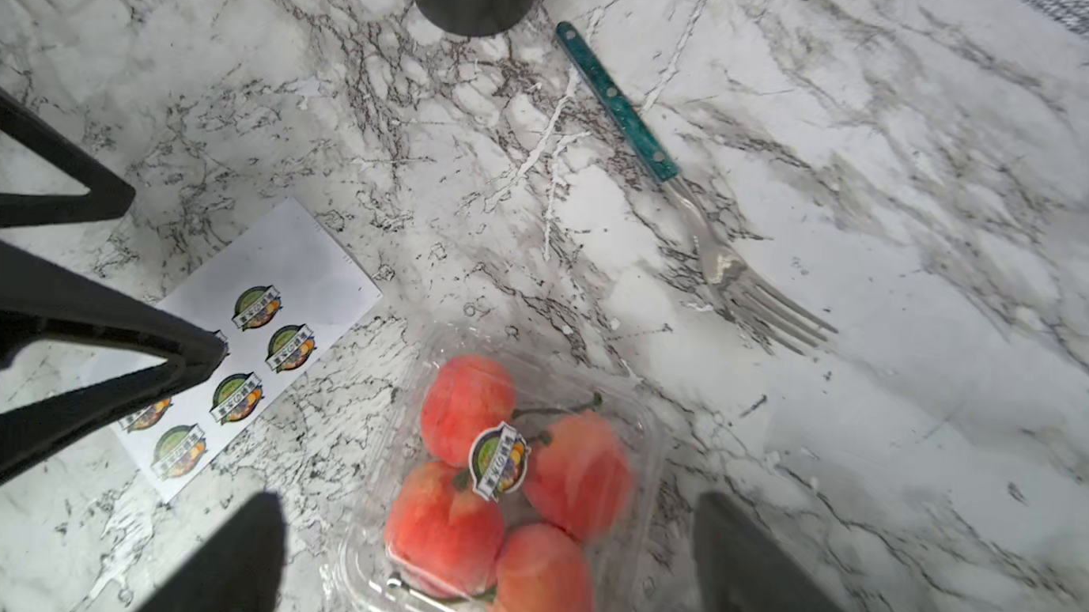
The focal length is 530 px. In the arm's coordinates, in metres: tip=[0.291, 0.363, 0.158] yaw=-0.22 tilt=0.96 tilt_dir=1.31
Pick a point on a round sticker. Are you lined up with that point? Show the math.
Round sticker: pixel (496, 460)
Going straight down, the gripper lands at: (478, 534)
Error right in the picture ~ 0.006 m
Error up in the picture ~ 0.023 m
Picture right, in the arm's axes = (cos(yaw), sin(yaw)) = (cos(-0.22), sin(-0.22)) = (0.976, -0.218)
Picture up, in the arm's axes = (-sin(yaw), cos(yaw)) = (0.218, 0.976)
Move = error right * picture right + error up * picture up = 0.006 * (0.976, -0.218) + 0.023 * (0.218, 0.976) = (0.011, 0.021) m
New position = tip + move = (0.291, 0.363) + (0.011, 0.021) = (0.302, 0.384) m
Distance to move = sqrt(0.011**2 + 0.021**2) = 0.024 m
Lined up (within 0.02 m)? 0.024 >= 0.02, so no
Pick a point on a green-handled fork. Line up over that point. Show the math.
Green-handled fork: pixel (654, 160)
Going straight down, the gripper lands at: (478, 534)
Error right in the picture ~ 0.094 m
Error up in the picture ~ 0.170 m
Picture right, in the arm's axes = (cos(yaw), sin(yaw)) = (cos(-0.22), sin(-0.22)) = (0.976, -0.218)
Picture up, in the arm's axes = (-sin(yaw), cos(yaw)) = (0.218, 0.976)
Move = error right * picture right + error up * picture up = 0.094 * (0.976, -0.218) + 0.170 * (0.218, 0.976) = (0.129, 0.145) m
New position = tip + move = (0.291, 0.363) + (0.129, 0.145) = (0.420, 0.508) m
Distance to move = sqrt(0.129**2 + 0.145**2) = 0.194 m
Lined up to begin with (within 0.02 m)? 0.194 >= 0.02, so no
